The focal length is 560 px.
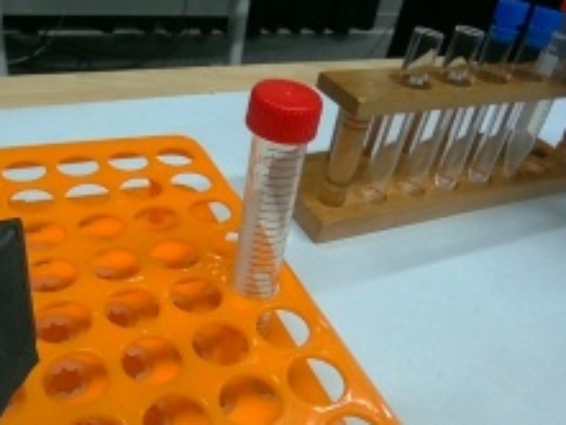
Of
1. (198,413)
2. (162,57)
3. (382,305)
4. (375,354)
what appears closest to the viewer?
(198,413)

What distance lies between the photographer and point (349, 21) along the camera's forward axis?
8.927ft

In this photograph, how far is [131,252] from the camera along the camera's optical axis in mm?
203

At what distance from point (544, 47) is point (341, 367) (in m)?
0.25

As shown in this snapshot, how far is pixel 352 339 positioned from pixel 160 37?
220.5cm

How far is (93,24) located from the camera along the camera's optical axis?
211.0cm

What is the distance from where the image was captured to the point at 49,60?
1.90 meters

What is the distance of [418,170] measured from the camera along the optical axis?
344mm

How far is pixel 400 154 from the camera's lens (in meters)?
0.34

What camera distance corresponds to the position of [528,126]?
1.187 ft

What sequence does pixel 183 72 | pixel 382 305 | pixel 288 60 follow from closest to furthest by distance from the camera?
1. pixel 382 305
2. pixel 183 72
3. pixel 288 60

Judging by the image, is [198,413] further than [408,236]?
No

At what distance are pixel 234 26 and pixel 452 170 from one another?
1.64m

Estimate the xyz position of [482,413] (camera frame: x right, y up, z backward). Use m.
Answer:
(0.083, -0.084, -0.235)

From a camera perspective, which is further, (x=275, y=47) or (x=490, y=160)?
(x=275, y=47)

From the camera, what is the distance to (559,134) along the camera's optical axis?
0.50 metres

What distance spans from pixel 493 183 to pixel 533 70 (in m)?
0.07

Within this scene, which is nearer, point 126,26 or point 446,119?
point 446,119

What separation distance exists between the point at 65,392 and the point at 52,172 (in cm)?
11.0

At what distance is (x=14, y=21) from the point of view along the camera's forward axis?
1962mm

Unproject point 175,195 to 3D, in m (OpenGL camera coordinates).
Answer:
(-0.046, 0.007, -0.235)

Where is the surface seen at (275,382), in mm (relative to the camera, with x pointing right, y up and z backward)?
(-3, -51, -166)

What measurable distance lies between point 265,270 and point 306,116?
57 millimetres
